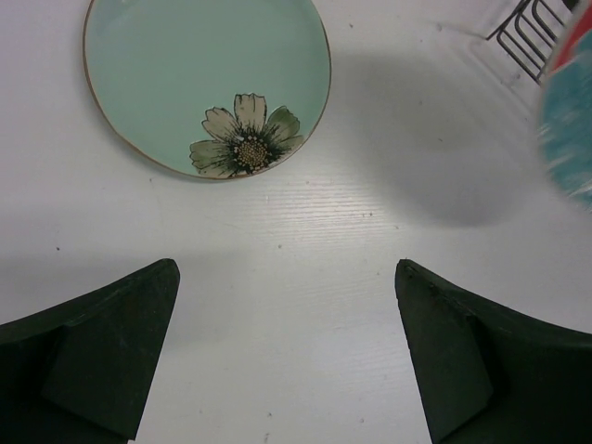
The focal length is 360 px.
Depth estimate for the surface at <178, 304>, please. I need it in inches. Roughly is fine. Roughly 12 in.
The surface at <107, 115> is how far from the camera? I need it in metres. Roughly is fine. 0.28 m, roughly.
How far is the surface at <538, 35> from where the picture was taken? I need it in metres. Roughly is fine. 0.39 m from the camera.
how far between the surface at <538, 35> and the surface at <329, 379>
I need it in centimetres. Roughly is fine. That's roughly 42 cm.
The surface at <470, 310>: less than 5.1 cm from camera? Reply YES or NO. NO
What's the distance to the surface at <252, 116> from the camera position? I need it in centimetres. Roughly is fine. Roughly 31 cm.
